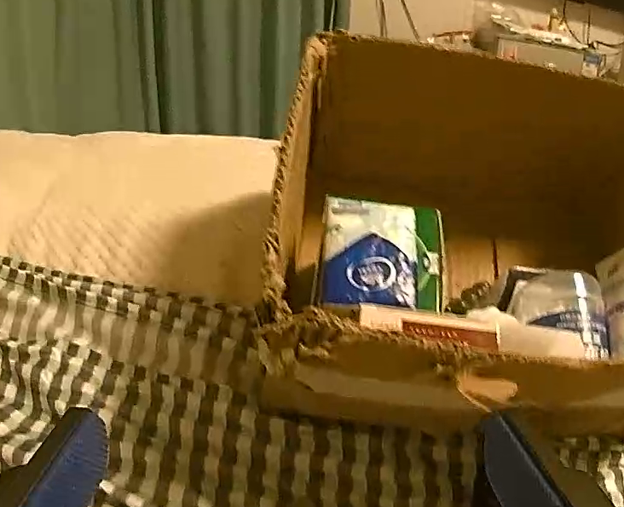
**Question:** how far away is the spot at (214, 357) from the camera in this shot
**Answer:** 34.1 cm

**Question:** At which pixel can you see a crinkly blue-and-white packet, and how far away, in centimeters? Write missing for anything that's not in the picture.
**Answer:** (372, 267), 27.8 cm

**Question:** How far does the camera sit from the spot at (239, 187)?
**Answer:** 47.1 cm

**Question:** How much distance separates the camera from the cream bed located at (43, 200)? Write missing for anything that's not in the picture.
**Answer:** 47.5 cm

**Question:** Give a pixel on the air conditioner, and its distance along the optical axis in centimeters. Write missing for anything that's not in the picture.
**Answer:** missing

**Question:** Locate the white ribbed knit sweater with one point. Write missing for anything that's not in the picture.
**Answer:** missing

